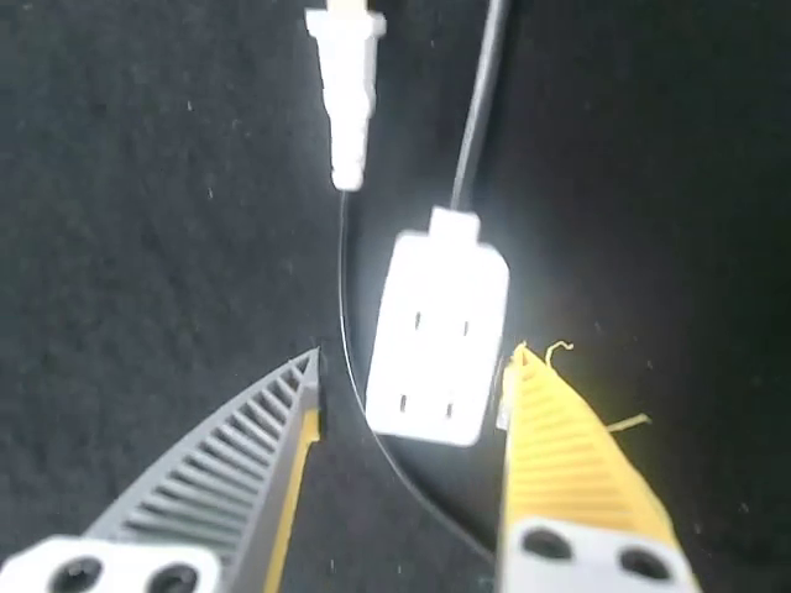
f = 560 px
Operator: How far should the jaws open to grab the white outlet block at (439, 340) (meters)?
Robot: Approx. 0.029 m
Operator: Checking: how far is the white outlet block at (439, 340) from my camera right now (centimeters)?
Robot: Approx. 13.0 cm
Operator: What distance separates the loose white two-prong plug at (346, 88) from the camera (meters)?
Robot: Approx. 0.121 m
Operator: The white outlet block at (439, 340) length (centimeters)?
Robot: Approx. 5.6 cm
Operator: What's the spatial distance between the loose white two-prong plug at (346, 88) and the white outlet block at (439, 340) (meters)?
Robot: Approx. 0.059 m
